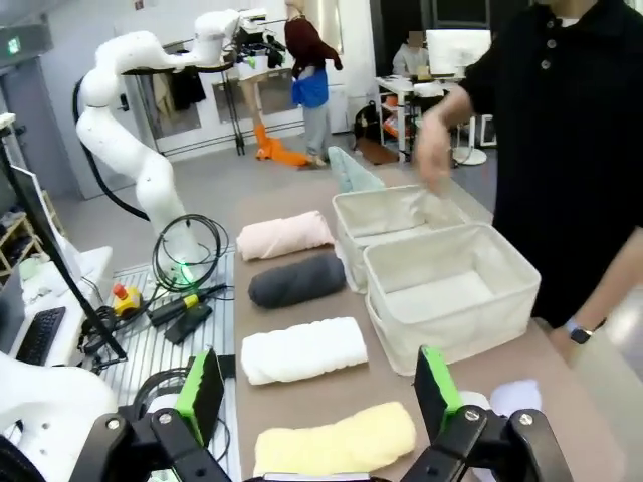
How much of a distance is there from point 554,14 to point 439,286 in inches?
23.90

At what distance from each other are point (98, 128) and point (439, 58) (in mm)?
3008

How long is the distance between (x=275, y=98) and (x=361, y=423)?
4.366m

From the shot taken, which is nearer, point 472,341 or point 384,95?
point 472,341

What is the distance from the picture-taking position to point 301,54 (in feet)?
9.373

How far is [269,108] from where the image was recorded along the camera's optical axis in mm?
4304

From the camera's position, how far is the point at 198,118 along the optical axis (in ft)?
13.587

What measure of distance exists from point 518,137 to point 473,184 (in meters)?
2.569

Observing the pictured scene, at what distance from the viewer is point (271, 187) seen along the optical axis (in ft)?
10.893

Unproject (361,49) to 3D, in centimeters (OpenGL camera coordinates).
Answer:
(47.5, 243.4, -397.2)

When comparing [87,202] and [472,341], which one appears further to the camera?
[87,202]

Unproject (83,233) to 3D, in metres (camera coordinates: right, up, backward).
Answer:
(-2.429, 0.161, -3.164)

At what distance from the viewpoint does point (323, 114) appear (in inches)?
129.44

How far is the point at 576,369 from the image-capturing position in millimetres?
1401

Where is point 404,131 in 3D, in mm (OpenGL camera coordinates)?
(782, 1127, -3291)

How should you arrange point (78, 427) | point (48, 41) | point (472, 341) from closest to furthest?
point (78, 427) < point (472, 341) < point (48, 41)

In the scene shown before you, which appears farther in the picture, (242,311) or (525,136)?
(242,311)

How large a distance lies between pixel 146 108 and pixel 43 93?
4.593 feet

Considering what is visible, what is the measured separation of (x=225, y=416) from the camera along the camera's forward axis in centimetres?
73.7

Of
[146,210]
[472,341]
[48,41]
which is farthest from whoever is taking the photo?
[48,41]

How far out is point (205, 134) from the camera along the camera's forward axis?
4270mm

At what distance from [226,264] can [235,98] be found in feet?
11.631

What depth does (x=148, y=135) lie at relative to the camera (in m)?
3.904
